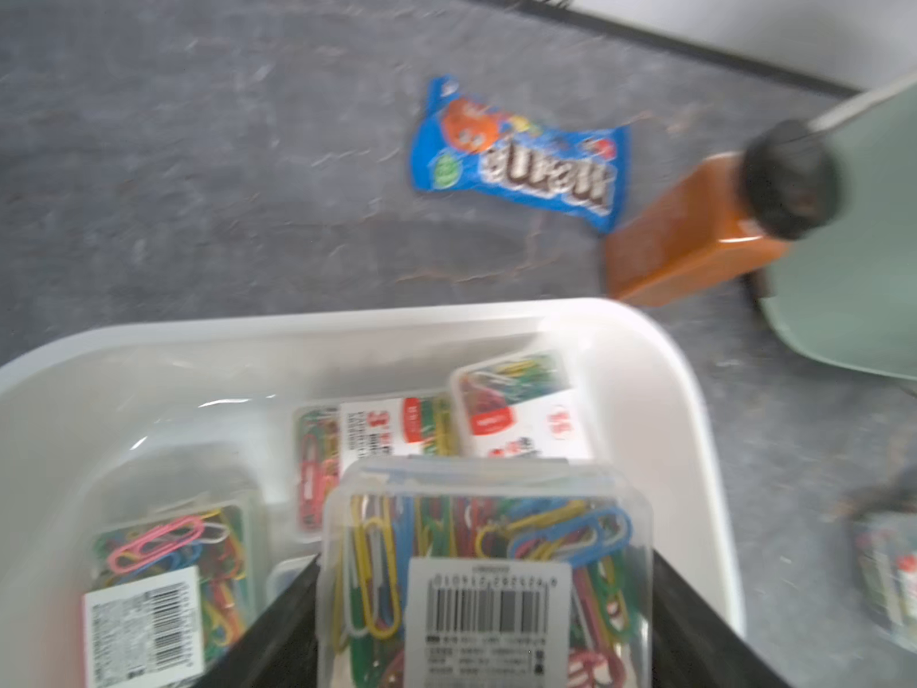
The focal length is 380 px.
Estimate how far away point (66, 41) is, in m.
0.173
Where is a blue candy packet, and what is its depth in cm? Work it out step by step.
Location: (481, 149)
Edge pixels: (419, 128), (625, 187)
Size in the image = √((625 - 419)² + (187 - 128)²) = 214 px
Actual size ≈ 12.6 cm
Depth = focal length · actual size / size in the image = 380 · 12.6 / 214 = 22.4 cm
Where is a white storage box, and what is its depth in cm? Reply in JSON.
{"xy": [133, 393], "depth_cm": 12.1}
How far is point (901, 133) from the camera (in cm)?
19.7
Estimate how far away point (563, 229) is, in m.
0.237
